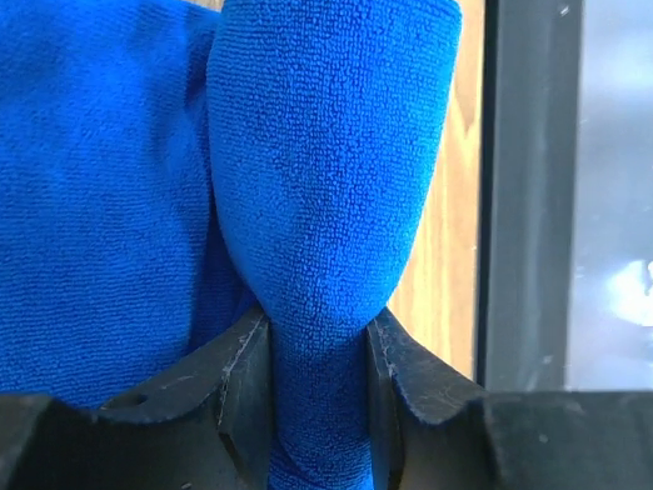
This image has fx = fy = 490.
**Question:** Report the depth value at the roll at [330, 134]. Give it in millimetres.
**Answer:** It's roughly 110 mm from the lens.

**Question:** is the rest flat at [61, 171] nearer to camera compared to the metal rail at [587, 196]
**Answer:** Yep.

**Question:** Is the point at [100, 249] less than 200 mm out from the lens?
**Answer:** Yep.

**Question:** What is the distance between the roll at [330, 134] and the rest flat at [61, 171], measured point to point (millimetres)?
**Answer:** My estimate is 65 mm.

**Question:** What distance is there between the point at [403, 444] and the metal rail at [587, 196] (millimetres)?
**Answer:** I'd say 374 mm.

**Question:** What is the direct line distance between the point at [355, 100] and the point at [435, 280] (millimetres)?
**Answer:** It comes to 149 mm.

